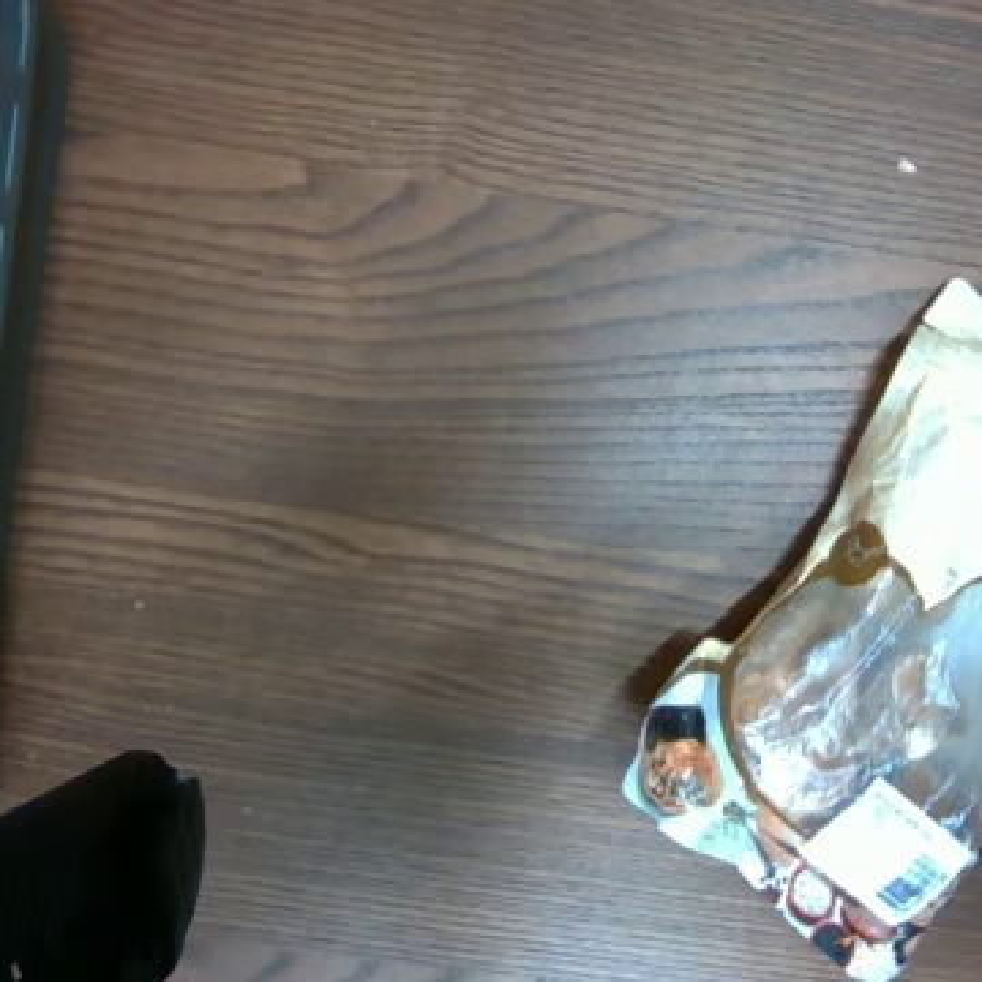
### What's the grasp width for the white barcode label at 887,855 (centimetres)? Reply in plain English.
The real width of the white barcode label at 887,855 is roughly 4.5 cm.

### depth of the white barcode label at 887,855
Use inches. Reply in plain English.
Relative to the camera, the white barcode label at 887,855 sits at a depth of 12.0 in.

